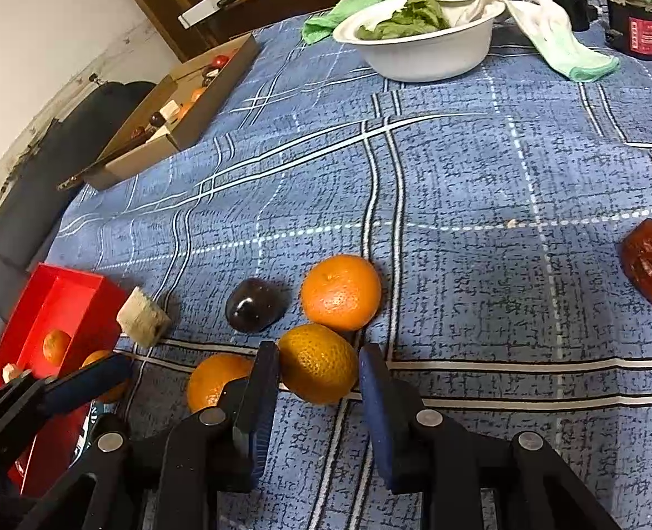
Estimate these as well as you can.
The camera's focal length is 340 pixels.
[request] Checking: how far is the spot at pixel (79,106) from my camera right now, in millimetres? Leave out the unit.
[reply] 975
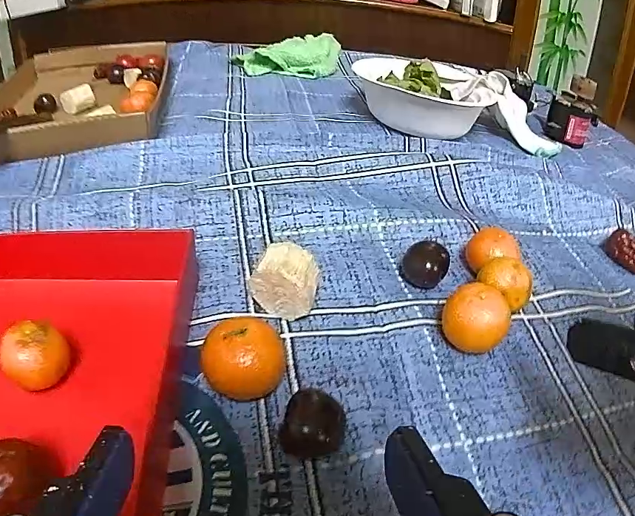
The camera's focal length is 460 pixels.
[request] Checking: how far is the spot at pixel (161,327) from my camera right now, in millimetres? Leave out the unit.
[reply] 212
